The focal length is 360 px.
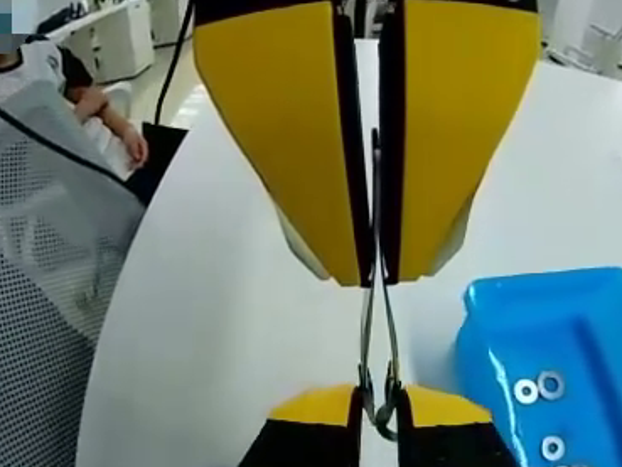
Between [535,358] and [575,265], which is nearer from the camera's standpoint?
[535,358]

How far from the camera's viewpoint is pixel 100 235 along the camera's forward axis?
0.841 feet

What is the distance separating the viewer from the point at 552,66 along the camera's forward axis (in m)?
0.655

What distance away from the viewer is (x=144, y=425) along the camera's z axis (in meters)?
0.172

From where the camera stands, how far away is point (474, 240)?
262 millimetres

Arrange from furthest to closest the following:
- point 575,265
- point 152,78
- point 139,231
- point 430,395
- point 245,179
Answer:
point 152,78
point 245,179
point 139,231
point 575,265
point 430,395

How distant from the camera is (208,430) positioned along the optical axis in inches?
6.76

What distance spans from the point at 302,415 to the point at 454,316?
6.33 inches

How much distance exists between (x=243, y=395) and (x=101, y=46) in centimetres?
391.3

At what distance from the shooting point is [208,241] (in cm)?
27.5

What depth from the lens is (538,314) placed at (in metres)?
0.185

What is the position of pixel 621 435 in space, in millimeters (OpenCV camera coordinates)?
(179, 129, 128)

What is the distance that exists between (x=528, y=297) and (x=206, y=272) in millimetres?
214

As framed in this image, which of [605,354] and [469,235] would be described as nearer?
[605,354]

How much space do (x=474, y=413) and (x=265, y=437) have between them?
54 millimetres

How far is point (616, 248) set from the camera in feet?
0.792

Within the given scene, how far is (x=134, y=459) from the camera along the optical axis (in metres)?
0.156

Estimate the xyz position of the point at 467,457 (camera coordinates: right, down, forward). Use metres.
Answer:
(0.031, 0.049, 0.061)

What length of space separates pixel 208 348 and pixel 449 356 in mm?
148

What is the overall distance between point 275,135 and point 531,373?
21.0cm

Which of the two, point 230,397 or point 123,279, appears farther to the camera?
point 123,279

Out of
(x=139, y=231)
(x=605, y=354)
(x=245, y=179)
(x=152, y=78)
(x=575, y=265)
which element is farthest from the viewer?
(x=152, y=78)

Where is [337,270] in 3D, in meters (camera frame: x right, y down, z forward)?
(0.005, 0.006, 0.061)
